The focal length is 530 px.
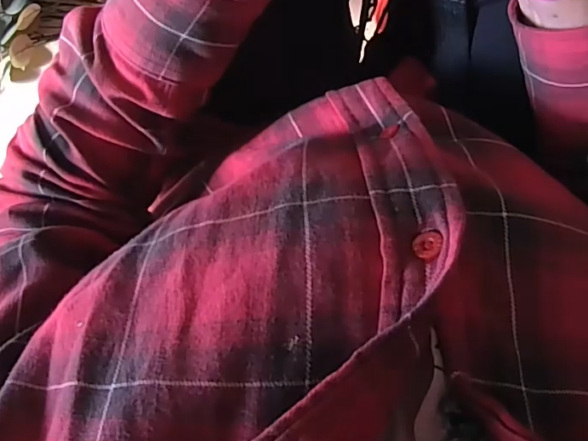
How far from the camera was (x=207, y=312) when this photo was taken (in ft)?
0.562

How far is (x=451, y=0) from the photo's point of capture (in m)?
0.281

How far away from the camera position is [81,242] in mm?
254

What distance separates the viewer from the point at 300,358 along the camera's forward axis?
163mm

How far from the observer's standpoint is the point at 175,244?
7.92 inches

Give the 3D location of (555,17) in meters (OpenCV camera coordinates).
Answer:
(0.129, -0.098, 0.221)

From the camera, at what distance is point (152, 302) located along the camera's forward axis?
0.600 feet

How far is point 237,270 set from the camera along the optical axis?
18.1 cm

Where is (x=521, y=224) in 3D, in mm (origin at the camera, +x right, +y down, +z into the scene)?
(88, 4, 191)

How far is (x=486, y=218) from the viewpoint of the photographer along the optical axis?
19.7 centimetres

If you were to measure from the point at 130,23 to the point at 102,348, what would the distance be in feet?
0.508

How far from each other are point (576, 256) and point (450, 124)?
0.347ft

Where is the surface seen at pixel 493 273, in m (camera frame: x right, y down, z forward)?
(0.074, 0.021, 0.185)

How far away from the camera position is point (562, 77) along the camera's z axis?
0.240 m
